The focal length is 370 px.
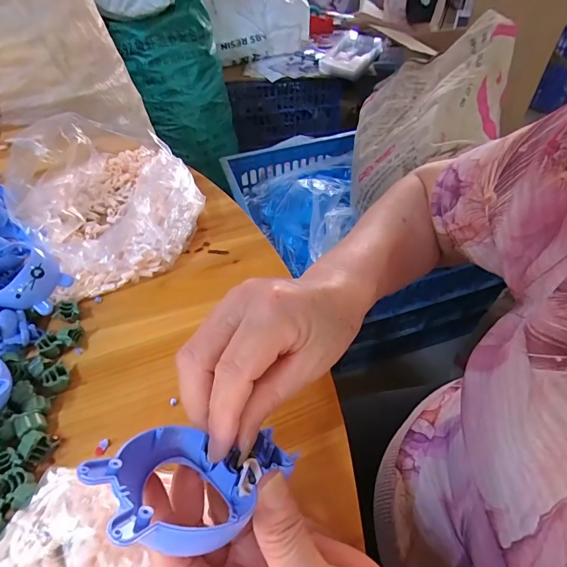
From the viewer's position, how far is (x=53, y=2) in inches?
24.26

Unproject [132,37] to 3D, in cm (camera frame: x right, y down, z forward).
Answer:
(-52.2, -84.9, 125.2)

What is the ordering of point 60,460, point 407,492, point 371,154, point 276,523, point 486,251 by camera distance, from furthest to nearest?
1. point 371,154
2. point 407,492
3. point 486,251
4. point 60,460
5. point 276,523

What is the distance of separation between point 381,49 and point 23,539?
187.0cm

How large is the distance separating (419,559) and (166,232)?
0.34 m

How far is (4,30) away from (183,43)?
0.85 m

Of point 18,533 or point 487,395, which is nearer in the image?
point 18,533

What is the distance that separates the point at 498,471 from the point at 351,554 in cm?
10.4

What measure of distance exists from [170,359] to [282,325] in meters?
0.16

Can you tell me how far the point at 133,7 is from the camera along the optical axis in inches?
47.80

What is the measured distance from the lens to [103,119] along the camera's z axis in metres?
0.73

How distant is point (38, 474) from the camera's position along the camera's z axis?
0.24 m

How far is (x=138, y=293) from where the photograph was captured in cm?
34.9

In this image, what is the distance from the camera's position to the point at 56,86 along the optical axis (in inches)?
25.90

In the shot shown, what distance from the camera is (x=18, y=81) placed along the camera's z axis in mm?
629

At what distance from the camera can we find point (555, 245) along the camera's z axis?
22.5 centimetres

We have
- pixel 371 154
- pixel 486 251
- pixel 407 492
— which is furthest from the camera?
pixel 371 154

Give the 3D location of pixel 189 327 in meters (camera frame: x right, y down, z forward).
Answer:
(-0.080, 0.037, 0.317)

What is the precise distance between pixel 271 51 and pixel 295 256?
136.5 cm

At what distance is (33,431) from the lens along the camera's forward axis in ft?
0.81

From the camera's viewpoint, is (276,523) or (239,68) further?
(239,68)

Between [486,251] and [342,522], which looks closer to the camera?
[342,522]

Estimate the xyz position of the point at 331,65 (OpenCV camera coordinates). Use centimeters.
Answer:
(20.5, -95.4, 161.1)
